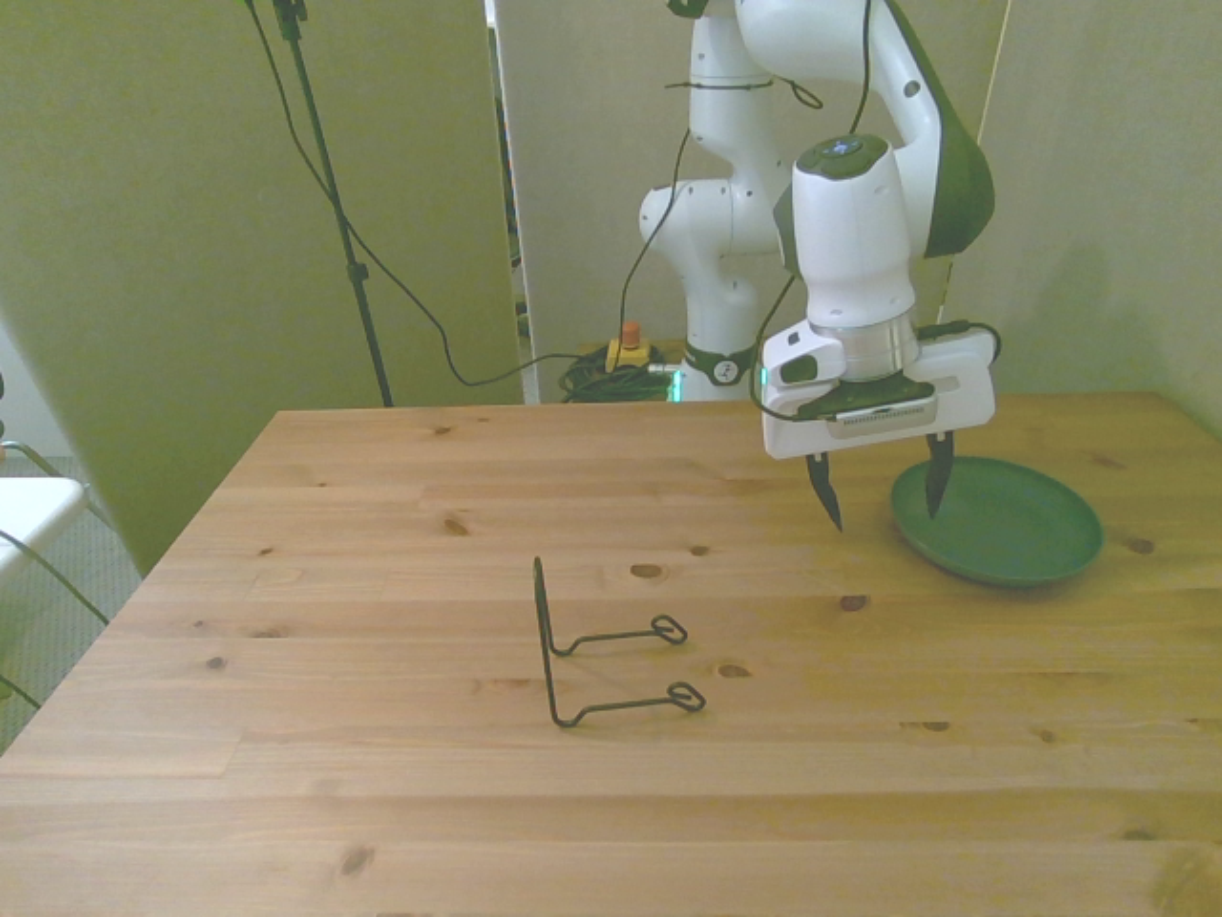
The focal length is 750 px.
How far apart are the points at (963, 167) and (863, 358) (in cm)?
17.5
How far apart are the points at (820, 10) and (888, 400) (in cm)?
35.8
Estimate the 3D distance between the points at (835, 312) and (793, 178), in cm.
10.9
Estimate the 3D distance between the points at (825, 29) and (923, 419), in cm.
36.5
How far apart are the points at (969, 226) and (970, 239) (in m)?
0.017
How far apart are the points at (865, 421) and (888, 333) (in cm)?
9.4
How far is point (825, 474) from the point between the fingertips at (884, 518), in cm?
8.4
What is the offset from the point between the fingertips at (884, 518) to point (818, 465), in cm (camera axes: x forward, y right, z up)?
-3.3, -7.4, 5.2
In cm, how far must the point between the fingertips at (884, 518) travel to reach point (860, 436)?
11.0
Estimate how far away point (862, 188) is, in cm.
54.5
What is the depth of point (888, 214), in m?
0.555
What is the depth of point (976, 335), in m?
0.624
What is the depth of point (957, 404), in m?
0.642
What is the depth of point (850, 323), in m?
0.594
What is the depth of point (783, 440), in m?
0.682
